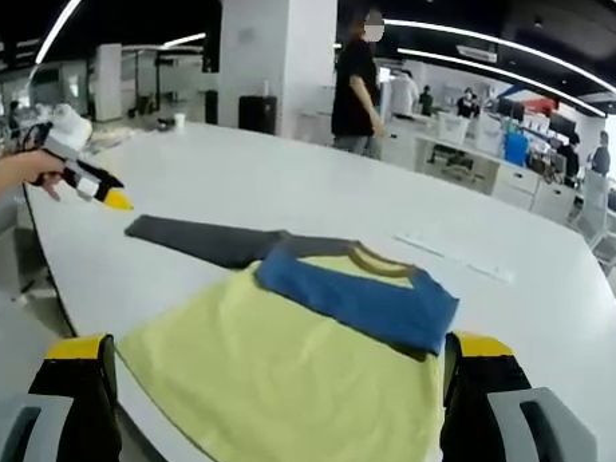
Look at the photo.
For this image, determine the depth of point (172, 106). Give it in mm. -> ~5830 mm
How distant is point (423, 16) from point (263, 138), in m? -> ~4.347 m
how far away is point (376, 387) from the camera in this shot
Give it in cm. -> ~28.6 cm
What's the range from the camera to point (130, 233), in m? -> ~0.494 m
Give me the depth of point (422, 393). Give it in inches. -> ~10.8 in
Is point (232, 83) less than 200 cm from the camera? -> no
